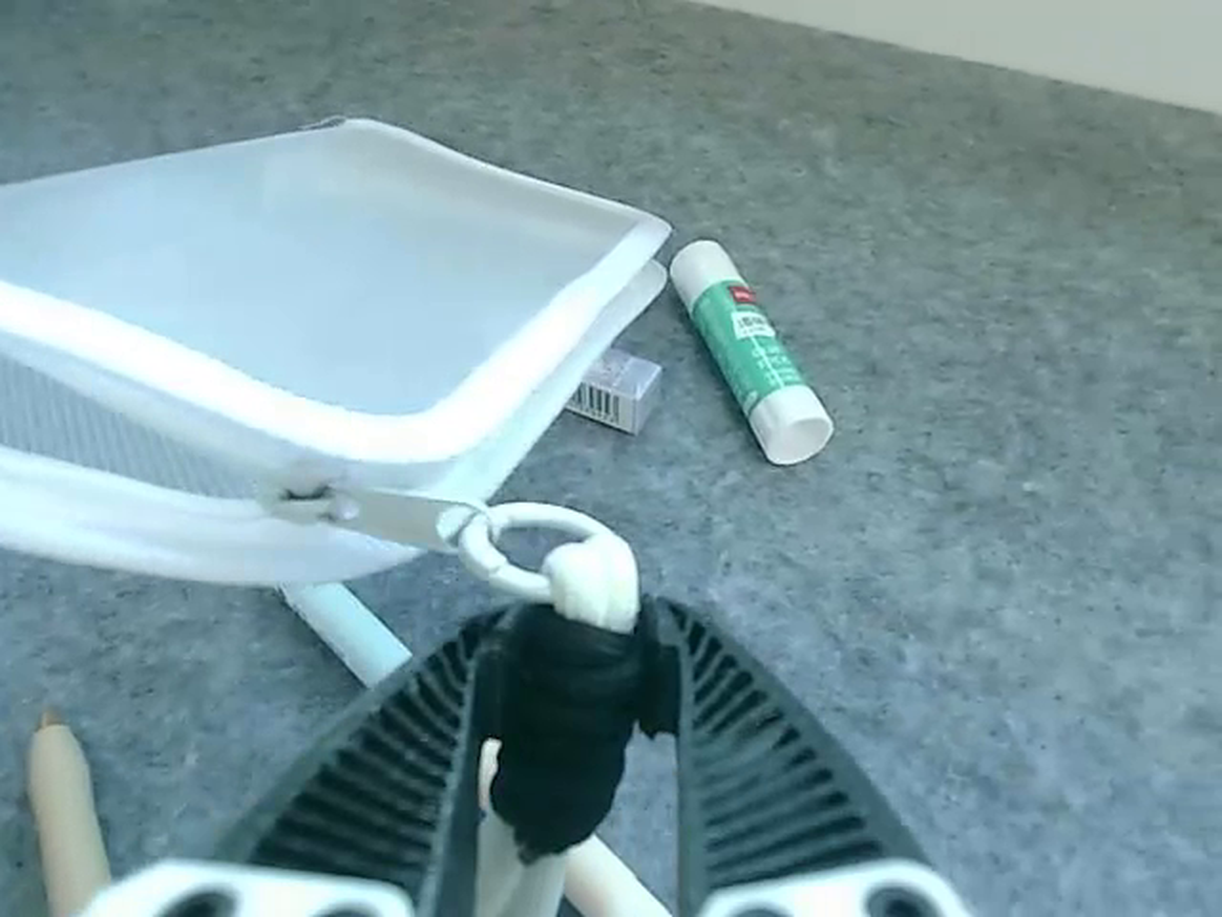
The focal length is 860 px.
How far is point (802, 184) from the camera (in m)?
0.326
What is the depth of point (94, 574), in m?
0.217
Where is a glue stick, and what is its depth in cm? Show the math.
Pixel: (749, 365)
Edge pixels: (719, 369), (776, 334)
Apparent size = √((776 - 719)² + (369 - 334)²) = 67 px
Actual size ≈ 1.9 cm
Depth = focal length × actual size / apparent size = 860 × 1.9 / 67 = 24.4 cm
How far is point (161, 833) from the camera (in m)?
0.178
